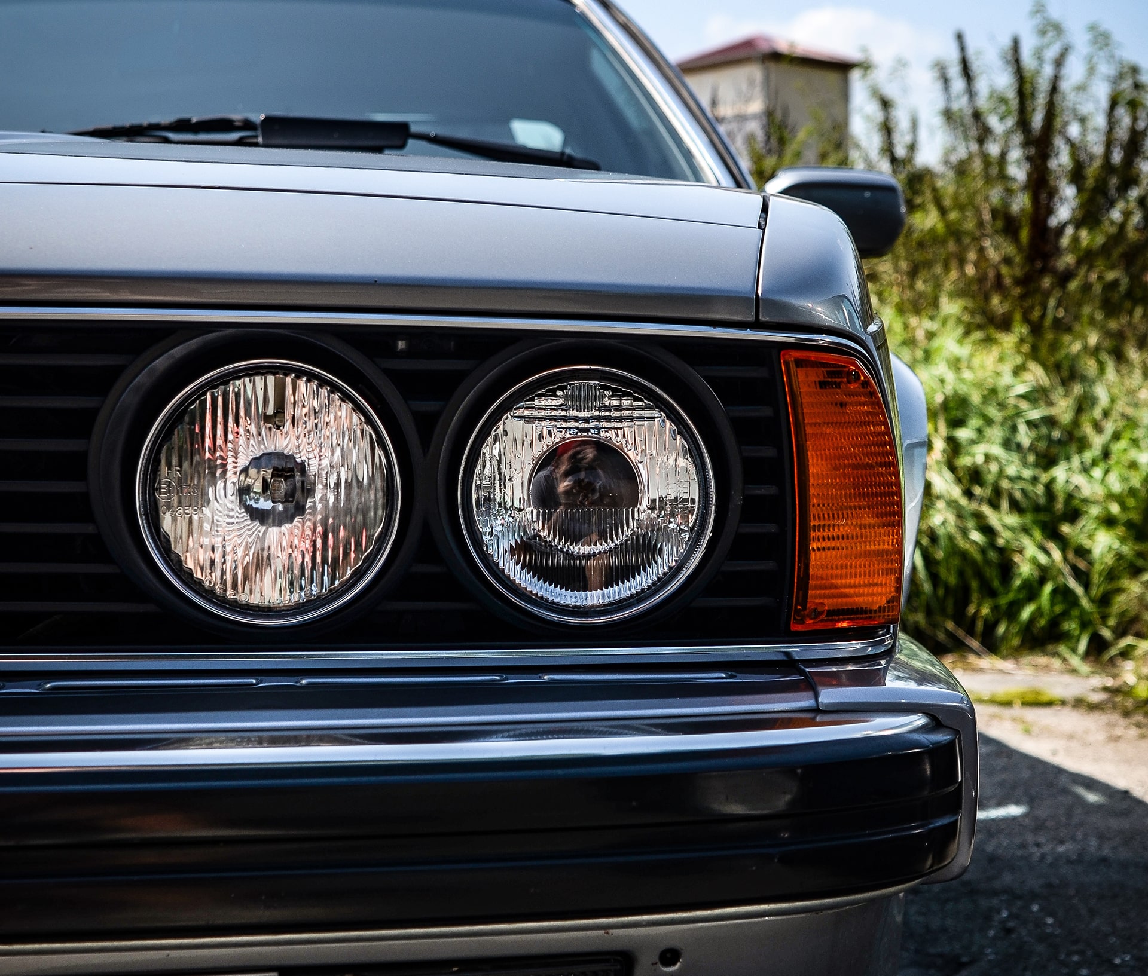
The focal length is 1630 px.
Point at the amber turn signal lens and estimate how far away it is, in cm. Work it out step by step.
Pixel: (842, 495)
Endpoints: (830, 354), (853, 625)
Span in the image = sqrt((853 - 830)^2 + (625 - 354)^2) = 272 px
Real span: about 16.0 cm
Distance from the camera = focal length * real span / span in the image = 1630 * 16.0 / 272 = 95.9 cm
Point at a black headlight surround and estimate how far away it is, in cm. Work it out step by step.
Pixel: (185, 376)
Endpoints: (93, 434), (419, 502)
Span in the image = sqrt((419 - 93)^2 + (502 - 434)^2) = 333 px
Real span: about 18.9 cm
Distance from the camera = focal length * real span / span in the image = 1630 * 18.9 / 333 = 92.5 cm
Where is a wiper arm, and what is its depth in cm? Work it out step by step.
Pixel: (333, 138)
Endpoints: (72, 133), (600, 165)
Span in the image = sqrt((600 - 72)^2 + (165 - 133)^2) = 529 px
Real span: about 43.4 cm
Distance from the camera = focal length * real span / span in the image = 1630 * 43.4 / 529 = 133.7 cm
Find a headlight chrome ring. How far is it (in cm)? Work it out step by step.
Pixel: (269, 492)
Endpoints: (193, 384), (344, 602)
Span in the image = sqrt((344 - 193)^2 + (602 - 384)^2) = 265 px
Real span: about 15.2 cm
Distance from the camera = focal length * real span / span in the image = 1630 * 15.2 / 265 = 93.5 cm
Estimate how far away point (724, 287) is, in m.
0.924
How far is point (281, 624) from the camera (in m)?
0.933
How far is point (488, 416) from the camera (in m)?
0.938
